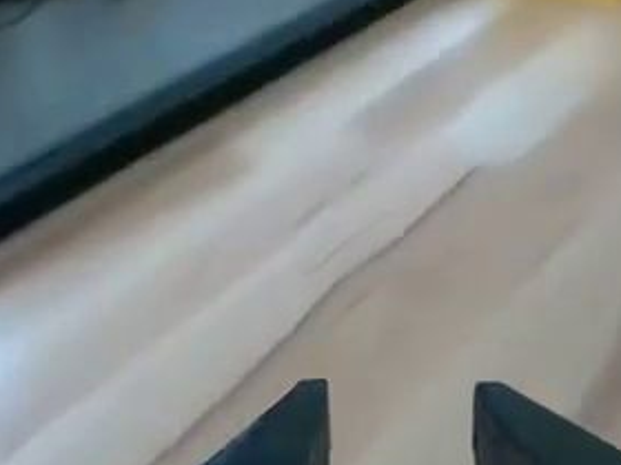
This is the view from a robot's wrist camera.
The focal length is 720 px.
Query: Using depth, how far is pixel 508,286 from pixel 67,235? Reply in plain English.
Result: distance from pixel 508,286 to pixel 67,235 is roughly 0.187 m
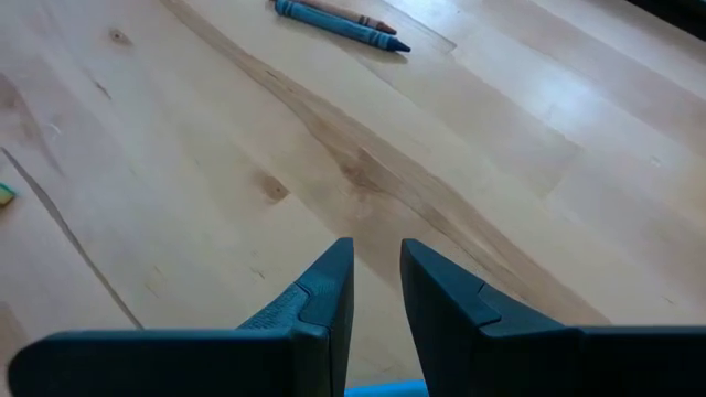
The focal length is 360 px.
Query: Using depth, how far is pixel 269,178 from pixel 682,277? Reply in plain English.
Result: distance from pixel 269,178 to pixel 682,277 is roughly 0.203 m
